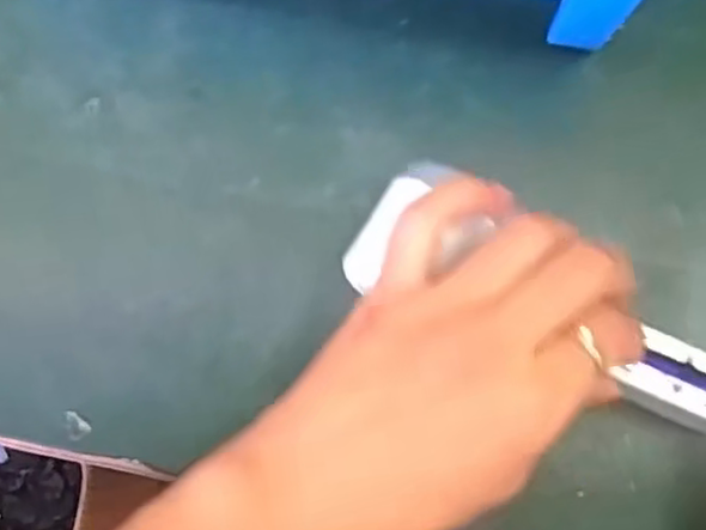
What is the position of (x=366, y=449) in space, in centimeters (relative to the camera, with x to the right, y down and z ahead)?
(0.3, 6.1, 26.2)

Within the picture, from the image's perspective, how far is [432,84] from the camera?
0.381 metres

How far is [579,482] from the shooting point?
1.135 feet

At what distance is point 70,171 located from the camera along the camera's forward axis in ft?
1.204

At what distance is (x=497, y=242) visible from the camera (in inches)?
10.82

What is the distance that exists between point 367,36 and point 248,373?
166 mm

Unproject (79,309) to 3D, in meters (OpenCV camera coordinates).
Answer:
(-0.127, 0.021, 0.357)

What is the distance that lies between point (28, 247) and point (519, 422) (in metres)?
0.240

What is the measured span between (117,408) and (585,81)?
0.259 m

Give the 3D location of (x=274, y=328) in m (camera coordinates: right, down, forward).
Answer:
(-0.037, 0.030, 0.361)

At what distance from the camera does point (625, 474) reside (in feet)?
1.136

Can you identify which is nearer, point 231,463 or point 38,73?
point 231,463

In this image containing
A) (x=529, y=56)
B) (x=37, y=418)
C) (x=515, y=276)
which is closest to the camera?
(x=515, y=276)

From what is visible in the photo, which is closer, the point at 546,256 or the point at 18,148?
the point at 546,256

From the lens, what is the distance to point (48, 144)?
1.218 feet

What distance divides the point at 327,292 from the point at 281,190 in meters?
0.052

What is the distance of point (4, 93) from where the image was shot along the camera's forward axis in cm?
37.7

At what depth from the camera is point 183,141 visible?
1.227 ft

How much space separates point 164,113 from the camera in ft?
1.240

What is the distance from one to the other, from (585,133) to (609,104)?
0.017 meters

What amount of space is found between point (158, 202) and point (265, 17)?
10.3 centimetres

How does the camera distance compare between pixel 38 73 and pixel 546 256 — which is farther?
pixel 38 73

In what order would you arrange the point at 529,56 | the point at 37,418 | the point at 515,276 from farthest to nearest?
the point at 529,56, the point at 37,418, the point at 515,276
